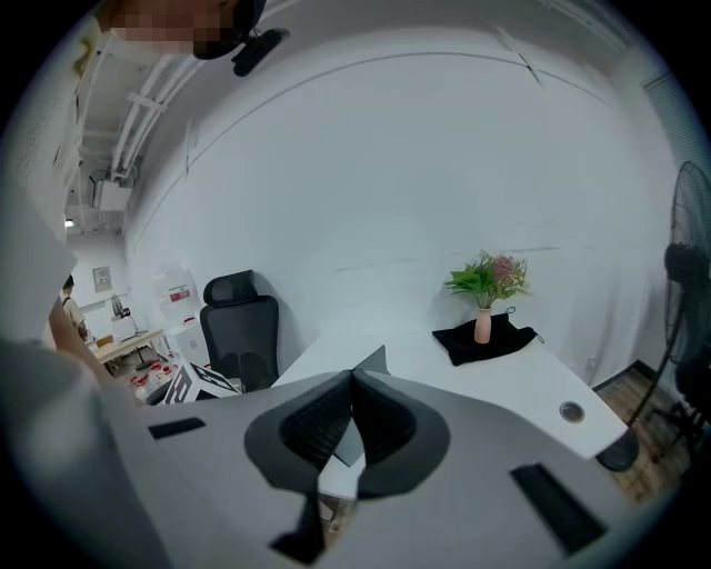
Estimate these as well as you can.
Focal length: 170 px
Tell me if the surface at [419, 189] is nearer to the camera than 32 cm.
no
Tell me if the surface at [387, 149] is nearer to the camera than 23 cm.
no
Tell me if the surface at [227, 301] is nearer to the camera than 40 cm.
no
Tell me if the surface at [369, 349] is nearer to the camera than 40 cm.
no
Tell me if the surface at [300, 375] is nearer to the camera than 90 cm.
yes
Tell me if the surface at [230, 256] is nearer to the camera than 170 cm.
yes
